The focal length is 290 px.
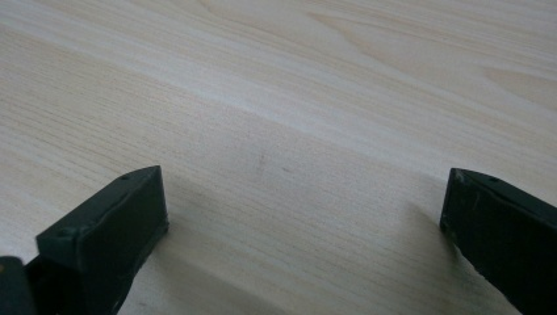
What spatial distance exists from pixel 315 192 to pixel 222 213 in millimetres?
35

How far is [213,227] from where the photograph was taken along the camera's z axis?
0.100 m

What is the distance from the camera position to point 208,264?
0.094m

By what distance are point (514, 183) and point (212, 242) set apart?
116mm

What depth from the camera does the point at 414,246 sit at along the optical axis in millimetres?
98

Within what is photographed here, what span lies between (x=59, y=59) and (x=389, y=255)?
6.50 inches

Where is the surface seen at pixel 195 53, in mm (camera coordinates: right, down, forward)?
(-39, -50, 136)

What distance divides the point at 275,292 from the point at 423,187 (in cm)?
6.6

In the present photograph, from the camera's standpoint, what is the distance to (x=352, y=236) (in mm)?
99

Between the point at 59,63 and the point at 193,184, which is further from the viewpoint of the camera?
the point at 59,63

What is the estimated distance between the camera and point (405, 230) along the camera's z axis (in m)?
0.100

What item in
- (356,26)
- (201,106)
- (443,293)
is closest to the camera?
(443,293)

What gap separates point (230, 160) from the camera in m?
0.111

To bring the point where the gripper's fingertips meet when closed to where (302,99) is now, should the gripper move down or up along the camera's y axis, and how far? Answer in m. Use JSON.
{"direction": "up", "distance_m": 0.032}

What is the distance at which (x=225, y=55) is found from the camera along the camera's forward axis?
0.135 meters

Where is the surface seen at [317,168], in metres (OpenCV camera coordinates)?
(0.015, 0.004, 0.110)

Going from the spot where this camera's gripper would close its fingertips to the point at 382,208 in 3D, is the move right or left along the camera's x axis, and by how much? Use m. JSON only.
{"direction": "right", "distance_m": 0.029}

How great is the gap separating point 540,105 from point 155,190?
0.160m

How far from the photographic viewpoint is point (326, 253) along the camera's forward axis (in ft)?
0.316

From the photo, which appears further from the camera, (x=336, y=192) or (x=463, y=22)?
(x=463, y=22)

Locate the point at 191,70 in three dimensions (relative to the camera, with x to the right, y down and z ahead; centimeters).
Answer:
(-4.0, -4.0, 13.1)

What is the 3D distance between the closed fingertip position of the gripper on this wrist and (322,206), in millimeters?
16

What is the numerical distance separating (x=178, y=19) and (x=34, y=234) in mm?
114

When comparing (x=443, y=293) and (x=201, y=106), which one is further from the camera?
(x=201, y=106)

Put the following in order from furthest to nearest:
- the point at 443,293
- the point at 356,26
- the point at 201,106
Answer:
the point at 356,26, the point at 201,106, the point at 443,293

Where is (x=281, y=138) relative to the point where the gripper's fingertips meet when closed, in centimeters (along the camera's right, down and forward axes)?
(-0.7, -1.4, 0.3)

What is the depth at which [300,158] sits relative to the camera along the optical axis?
11.2cm
